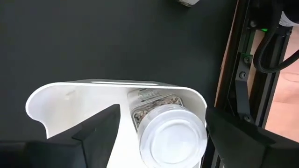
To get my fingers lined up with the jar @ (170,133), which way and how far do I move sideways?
Right by 0.2 cm

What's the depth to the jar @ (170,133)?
9.1 cm

